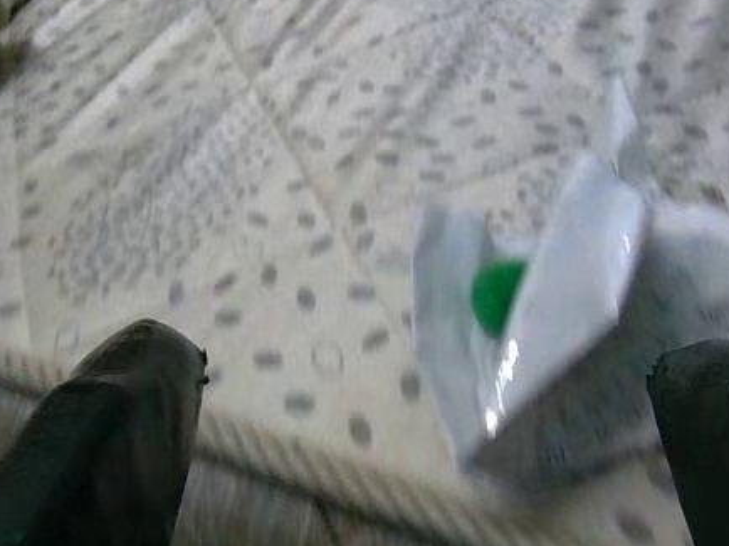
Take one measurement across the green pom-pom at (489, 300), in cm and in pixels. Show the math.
True size ≈ 1.9 cm
Endpoints: (480, 327), (504, 260)
Size in pixels = √((504 - 480)² + (327 - 260)²) = 71 px
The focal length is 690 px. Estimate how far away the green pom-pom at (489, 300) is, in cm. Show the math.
Distance from the camera = focal length · true size / size in pixels = 690 · 1.9 / 71 = 18.5 cm
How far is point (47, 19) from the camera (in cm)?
37.3
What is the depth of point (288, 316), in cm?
19.9
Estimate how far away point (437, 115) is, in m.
0.25
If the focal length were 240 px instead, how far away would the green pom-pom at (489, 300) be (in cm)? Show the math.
Distance from the camera = focal length · true size / size in pixels = 240 · 1.9 / 71 = 6.4 cm
